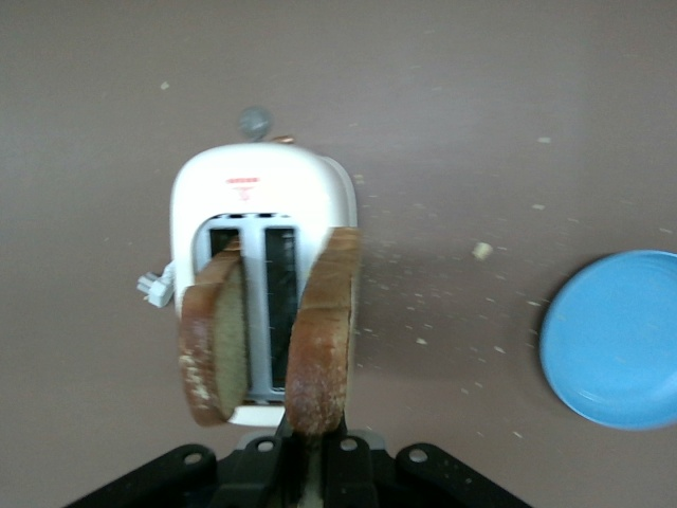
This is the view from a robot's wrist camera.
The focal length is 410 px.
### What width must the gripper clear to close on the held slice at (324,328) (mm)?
20 mm

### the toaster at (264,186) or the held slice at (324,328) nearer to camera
the held slice

